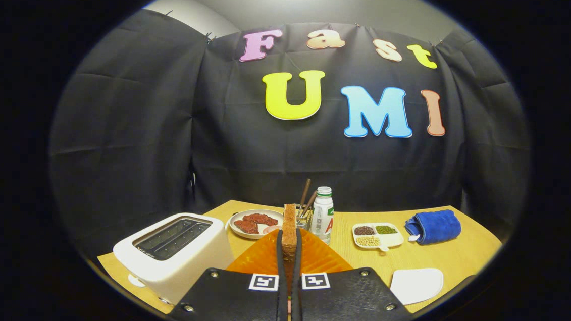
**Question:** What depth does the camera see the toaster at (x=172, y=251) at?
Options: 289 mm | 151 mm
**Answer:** 151 mm

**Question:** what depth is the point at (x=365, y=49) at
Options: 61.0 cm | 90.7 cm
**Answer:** 61.0 cm

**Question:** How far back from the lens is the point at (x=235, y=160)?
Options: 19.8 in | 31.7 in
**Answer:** 31.7 in

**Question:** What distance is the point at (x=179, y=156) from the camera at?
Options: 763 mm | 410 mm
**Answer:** 763 mm

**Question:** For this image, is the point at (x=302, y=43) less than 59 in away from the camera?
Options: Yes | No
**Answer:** Yes

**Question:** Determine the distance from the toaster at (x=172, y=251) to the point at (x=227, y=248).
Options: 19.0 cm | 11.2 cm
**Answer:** 11.2 cm

